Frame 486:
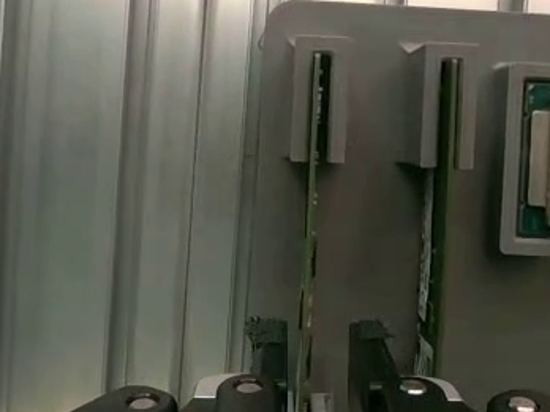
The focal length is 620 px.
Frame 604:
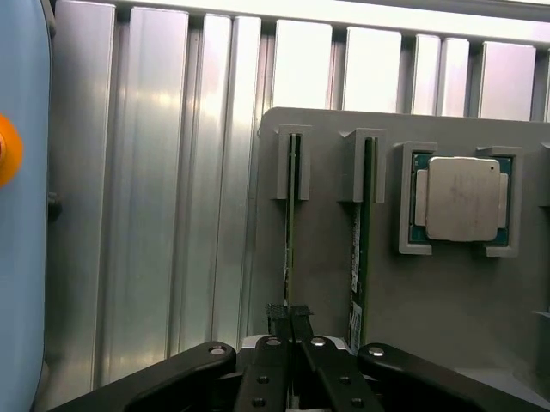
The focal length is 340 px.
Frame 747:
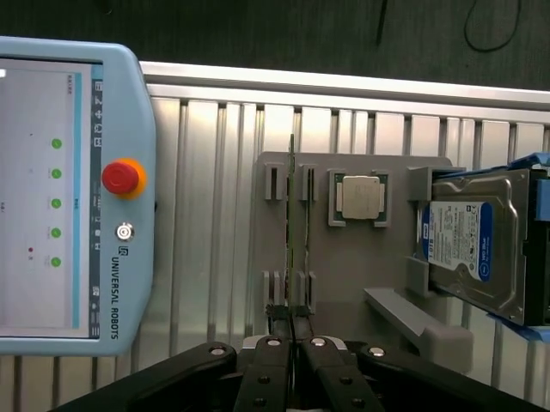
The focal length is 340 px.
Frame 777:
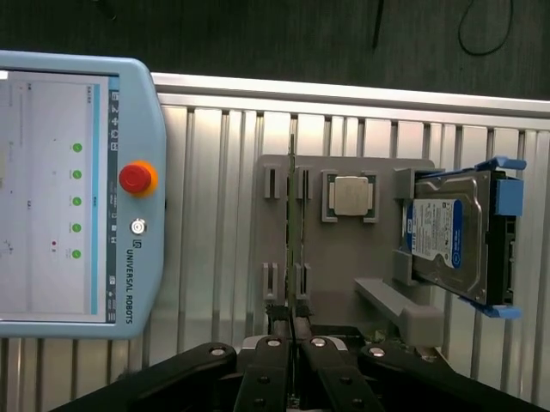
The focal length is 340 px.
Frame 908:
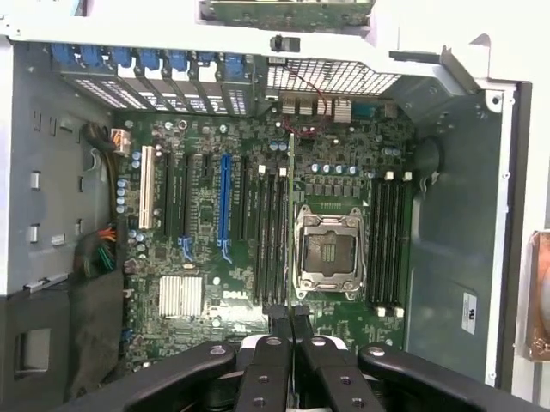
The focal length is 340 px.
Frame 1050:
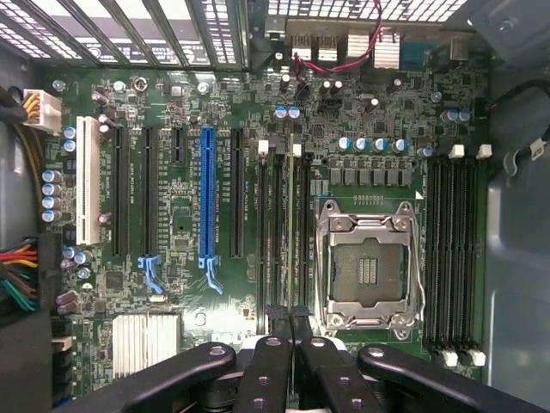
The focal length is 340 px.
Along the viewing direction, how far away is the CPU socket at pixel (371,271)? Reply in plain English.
The CPU socket at pixel (371,271) lies at roughly 24.6 cm from the camera.

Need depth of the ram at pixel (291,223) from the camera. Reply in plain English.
The ram at pixel (291,223) sits 23.7 cm from the camera.

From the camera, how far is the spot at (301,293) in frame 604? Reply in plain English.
Relative to the camera, the spot at (301,293) in frame 604 sits at a depth of 18.3 cm.

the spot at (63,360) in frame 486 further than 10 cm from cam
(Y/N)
Y.

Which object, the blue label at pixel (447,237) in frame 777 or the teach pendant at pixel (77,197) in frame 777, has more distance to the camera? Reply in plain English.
Of the pair the blue label at pixel (447,237) in frame 777 and the teach pendant at pixel (77,197) in frame 777, the one farther out is the teach pendant.

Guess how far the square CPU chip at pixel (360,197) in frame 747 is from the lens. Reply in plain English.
The depth at the square CPU chip at pixel (360,197) in frame 747 is 34.1 cm.

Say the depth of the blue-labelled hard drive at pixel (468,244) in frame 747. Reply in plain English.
The camera is separated from the blue-labelled hard drive at pixel (468,244) in frame 747 by 26.6 cm.

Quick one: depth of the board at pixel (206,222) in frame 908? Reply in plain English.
The board at pixel (206,222) in frame 908 has a depth from the camera of 36.7 cm.

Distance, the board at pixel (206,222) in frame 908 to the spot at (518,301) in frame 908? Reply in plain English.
Going straight from the board at pixel (206,222) in frame 908 to the spot at (518,301) in frame 908 covers 28.2 cm.

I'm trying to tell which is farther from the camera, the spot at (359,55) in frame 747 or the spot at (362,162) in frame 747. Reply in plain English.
Of the spot at (359,55) in frame 747 and the spot at (362,162) in frame 747, the camera is farther from the spot at (359,55) in frame 747.

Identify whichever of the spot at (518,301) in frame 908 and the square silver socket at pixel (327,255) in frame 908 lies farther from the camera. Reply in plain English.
Of the spot at (518,301) in frame 908 and the square silver socket at pixel (327,255) in frame 908, the more distant from the viewpoint is the square silver socket at pixel (327,255) in frame 908.

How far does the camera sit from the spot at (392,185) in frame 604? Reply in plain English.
Along the camera's viewing axis, the spot at (392,185) in frame 604 is 18.2 cm out.

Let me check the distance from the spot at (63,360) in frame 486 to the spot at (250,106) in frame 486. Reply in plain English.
The estimated distance from the spot at (250,106) in frame 486 to the spot at (63,360) in frame 486 is 10.3 cm.

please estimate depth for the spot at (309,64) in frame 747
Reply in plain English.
The depth of the spot at (309,64) in frame 747 is 120.2 cm.

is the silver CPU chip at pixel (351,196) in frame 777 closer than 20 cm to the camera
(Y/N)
N.

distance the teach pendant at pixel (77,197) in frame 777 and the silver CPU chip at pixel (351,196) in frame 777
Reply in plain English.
The direct distance between the teach pendant at pixel (77,197) in frame 777 and the silver CPU chip at pixel (351,196) in frame 777 works out to 29.3 cm.

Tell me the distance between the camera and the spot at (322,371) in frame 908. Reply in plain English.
Seen from the camera, the spot at (322,371) in frame 908 lies at a depth of 8.8 cm.

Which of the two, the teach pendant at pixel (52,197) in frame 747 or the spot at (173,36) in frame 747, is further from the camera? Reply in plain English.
Ranking the teach pendant at pixel (52,197) in frame 747 and the spot at (173,36) in frame 747 by depth, the farther comes out as the spot at (173,36) in frame 747.

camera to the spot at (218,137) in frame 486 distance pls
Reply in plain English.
The spot at (218,137) in frame 486 appears at a camera distance of 20.2 cm.

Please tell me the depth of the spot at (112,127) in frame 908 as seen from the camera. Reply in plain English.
The estimated depth of the spot at (112,127) in frame 908 from the camera is 35.8 cm.

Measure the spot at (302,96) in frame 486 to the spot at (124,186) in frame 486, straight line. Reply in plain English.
Taking depth into account, the spot at (302,96) in frame 486 and the spot at (124,186) in frame 486 are 7.0 cm apart.

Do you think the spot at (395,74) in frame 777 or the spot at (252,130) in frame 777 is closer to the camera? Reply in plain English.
Weighing the spot at (395,74) in frame 777 against the spot at (252,130) in frame 777 for camera distance, the nearer is the spot at (252,130) in frame 777.

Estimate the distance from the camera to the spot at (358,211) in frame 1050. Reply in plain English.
The distance between the camera and the spot at (358,211) in frame 1050 comes out to 24.7 cm.

